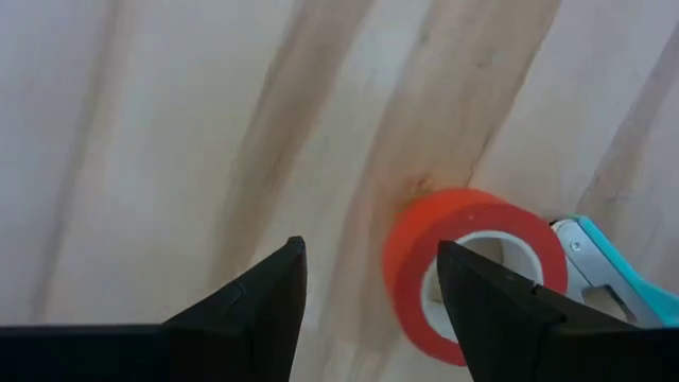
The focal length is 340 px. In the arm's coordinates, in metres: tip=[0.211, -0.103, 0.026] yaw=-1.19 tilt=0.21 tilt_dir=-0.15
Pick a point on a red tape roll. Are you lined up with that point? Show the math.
Red tape roll: pixel (420, 242)
Going straight down, the gripper lands at: (360, 231)
Gap right in the picture ≈ 0.016 m
Gap up in the picture ≈ 0.003 m
Picture right, in the arm's axes = (cos(yaw), sin(yaw)) = (cos(-1.19), sin(-1.19)) = (0.372, -0.928)
Picture up, in the arm's axes = (-sin(yaw), cos(yaw)) = (0.928, 0.372)
Move = gap right × picture right + gap up × picture up = 0.016 × (0.372, -0.928) + 0.003 × (0.928, 0.372) = (0.009, -0.014) m
New position = tip + move = (0.211, -0.103) + (0.009, -0.014) = (0.220, -0.117) m
Distance to move = √(0.009² + (-0.014)²) = 0.017 m
Lined up (within 0.02 m)? 0.017 < 0.02, so yes
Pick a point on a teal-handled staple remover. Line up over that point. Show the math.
Teal-handled staple remover: pixel (604, 278)
Going straight down, the gripper lands at: (360, 231)
Gap right in the picture ≈ 0.092 m
Gap up in the picture ≈ -0.016 m
Picture right, in the arm's axes = (cos(yaw), sin(yaw)) = (cos(-1.19), sin(-1.19)) = (0.372, -0.928)
Picture up, in the arm's axes = (-sin(yaw), cos(yaw)) = (0.928, 0.372)
Move = gap right × picture right + gap up × picture up = 0.092 × (0.372, -0.928) + (-0.016) × (0.928, 0.372) = (0.019, -0.091) m
New position = tip + move = (0.211, -0.103) + (0.019, -0.091) = (0.230, -0.194) m
Distance to move = √(0.019² + (-0.091)²) = 0.093 m
Lined up to begin with (within 0.02 m)? 0.093 ≥ 0.02, so no
